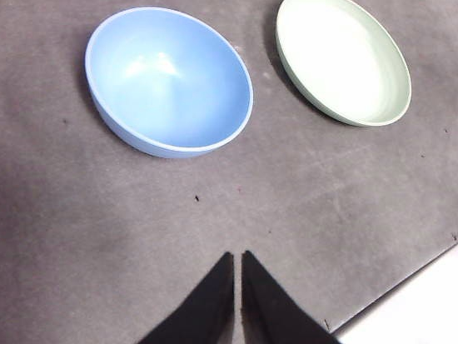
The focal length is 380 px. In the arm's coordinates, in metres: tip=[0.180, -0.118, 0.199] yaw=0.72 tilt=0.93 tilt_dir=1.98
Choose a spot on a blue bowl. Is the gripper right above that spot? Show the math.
Blue bowl: pixel (170, 83)
Where the gripper would land: (144, 331)
Offset right in the image: about -0.005 m (as if seen from straight overhead; perspective puts the point's pixel right of the landing spot)
Offset up in the image: about 0.211 m
Image right, in the arm's axes = (cos(yaw), sin(yaw)) = (cos(0.72), sin(0.72)) = (0.752, 0.659)
Image up, in the arm's axes = (-sin(yaw), cos(yaw)) = (-0.659, 0.752)
Move = offset right * image right + offset up * image up = -0.005 * (0.752, 0.659) + 0.211 * (-0.659, 0.752) = (-0.143, 0.155) m
Target = tip + move = (0.180, -0.118) + (-0.143, 0.155) = (0.037, 0.037) m
Length of the move = sqrt((-0.143)^2 + 0.155^2) = 0.211 m
Lined up (within 0.02 m)? 0.211 >= 0.02, so no
